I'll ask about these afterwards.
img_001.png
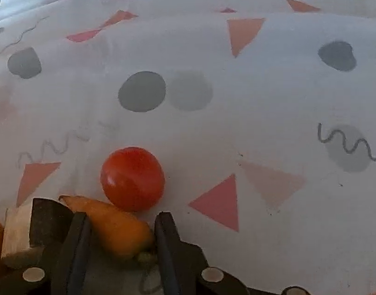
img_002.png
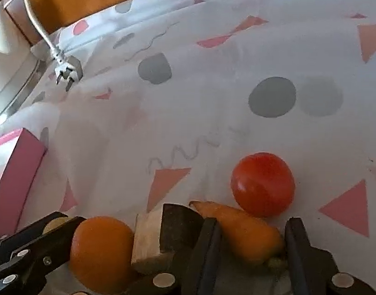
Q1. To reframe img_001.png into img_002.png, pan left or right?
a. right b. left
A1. b.

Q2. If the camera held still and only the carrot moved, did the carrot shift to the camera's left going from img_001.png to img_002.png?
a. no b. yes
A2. a.

